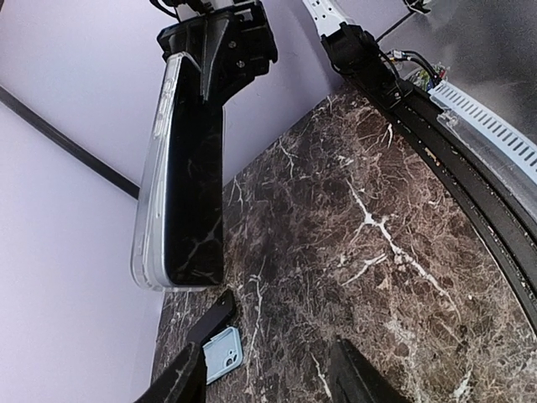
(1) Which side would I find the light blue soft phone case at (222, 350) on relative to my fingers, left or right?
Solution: left
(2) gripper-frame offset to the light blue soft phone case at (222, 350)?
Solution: left by 69 millimetres, down by 321 millimetres, forward by 238 millimetres
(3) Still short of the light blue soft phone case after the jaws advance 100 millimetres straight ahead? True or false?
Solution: true
